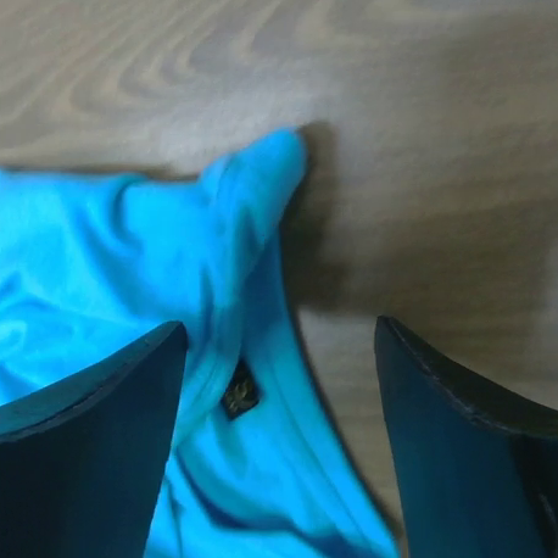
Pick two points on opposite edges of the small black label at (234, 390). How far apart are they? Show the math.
Physical size ≈ 1.3 cm
Opposite edges: (223, 396), (254, 381)
Apparent size = √((254 - 223)² + (396 - 381)²) = 34 px
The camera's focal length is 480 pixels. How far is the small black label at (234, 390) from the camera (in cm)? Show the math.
Depth = focal length × physical size / apparent size = 480 × 1.3 / 34 = 18.4 cm
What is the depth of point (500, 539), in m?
0.066
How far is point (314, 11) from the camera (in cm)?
13.0
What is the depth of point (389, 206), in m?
0.141
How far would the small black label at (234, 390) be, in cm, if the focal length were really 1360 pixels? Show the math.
Depth = focal length × physical size / apparent size = 1360 × 1.3 / 34 = 52.0 cm
